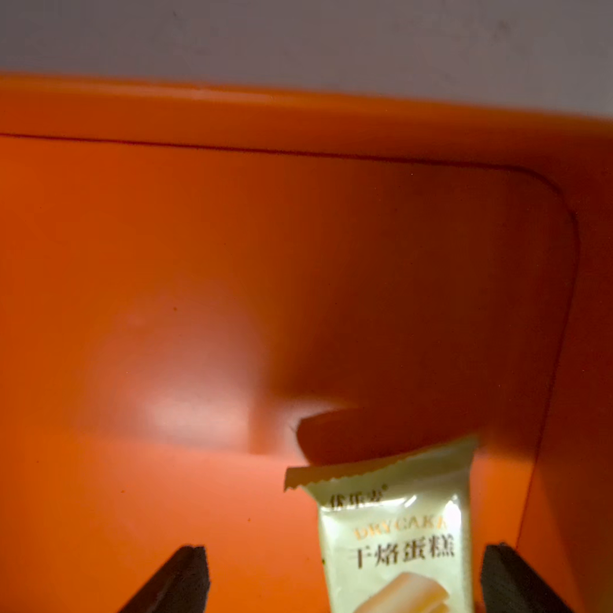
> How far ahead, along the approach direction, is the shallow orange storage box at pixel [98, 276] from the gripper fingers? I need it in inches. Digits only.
1.6
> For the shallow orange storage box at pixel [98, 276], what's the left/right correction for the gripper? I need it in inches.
left 2.7
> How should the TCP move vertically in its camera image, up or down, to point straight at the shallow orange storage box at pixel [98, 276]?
up
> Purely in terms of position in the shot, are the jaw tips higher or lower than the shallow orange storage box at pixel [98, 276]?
lower
